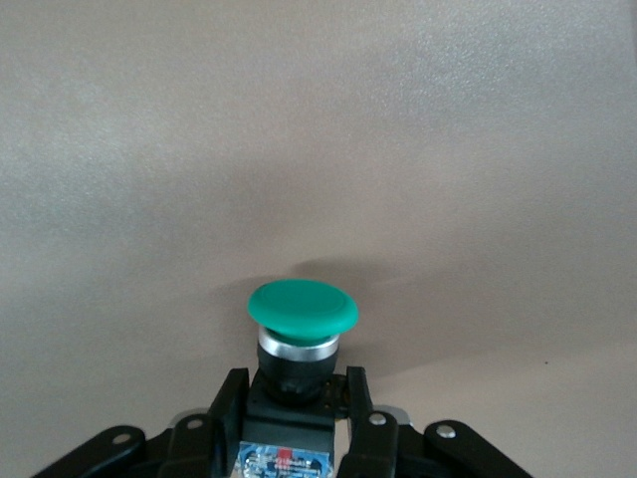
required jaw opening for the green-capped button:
0.04 m
